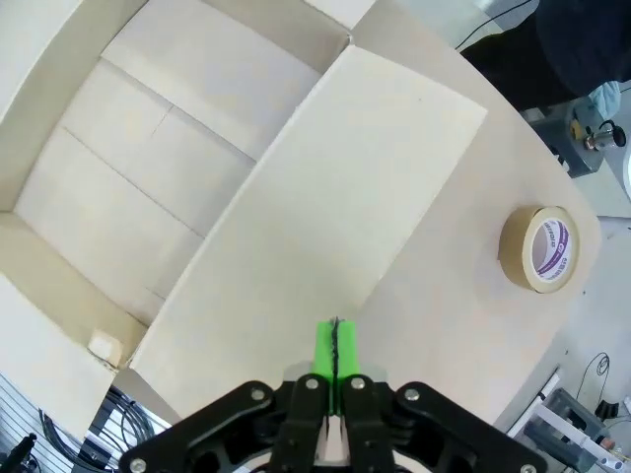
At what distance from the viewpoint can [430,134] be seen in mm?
236

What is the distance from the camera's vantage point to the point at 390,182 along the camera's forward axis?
0.786 ft

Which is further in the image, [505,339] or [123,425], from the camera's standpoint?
[123,425]

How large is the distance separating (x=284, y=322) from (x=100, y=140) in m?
0.293

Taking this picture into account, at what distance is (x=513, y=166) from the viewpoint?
404mm

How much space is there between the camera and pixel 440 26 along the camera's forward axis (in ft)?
4.076

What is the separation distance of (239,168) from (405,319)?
10.06 inches

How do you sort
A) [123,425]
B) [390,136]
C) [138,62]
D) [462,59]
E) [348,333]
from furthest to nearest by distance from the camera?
1. [123,425]
2. [462,59]
3. [138,62]
4. [390,136]
5. [348,333]

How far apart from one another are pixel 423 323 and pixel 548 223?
0.704 ft

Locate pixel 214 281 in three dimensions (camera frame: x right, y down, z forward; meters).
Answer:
(-0.079, 0.028, 0.266)

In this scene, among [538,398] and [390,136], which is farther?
[538,398]

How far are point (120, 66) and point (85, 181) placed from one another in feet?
0.458

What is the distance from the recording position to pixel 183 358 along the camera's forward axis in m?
0.267

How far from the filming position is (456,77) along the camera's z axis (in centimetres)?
38.3

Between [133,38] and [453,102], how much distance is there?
35.6 centimetres

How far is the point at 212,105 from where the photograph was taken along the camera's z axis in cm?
34.8

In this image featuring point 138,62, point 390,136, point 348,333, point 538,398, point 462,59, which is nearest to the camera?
point 348,333

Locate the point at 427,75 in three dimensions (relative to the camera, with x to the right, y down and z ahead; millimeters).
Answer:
(134, -206, 377)

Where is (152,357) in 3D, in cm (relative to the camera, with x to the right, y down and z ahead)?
(-13.9, 9.4, 26.5)

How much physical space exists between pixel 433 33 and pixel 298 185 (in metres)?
0.300

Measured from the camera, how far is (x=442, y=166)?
0.229 m

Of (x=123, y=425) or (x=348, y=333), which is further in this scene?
(x=123, y=425)

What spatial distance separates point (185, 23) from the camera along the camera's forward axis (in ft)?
1.087
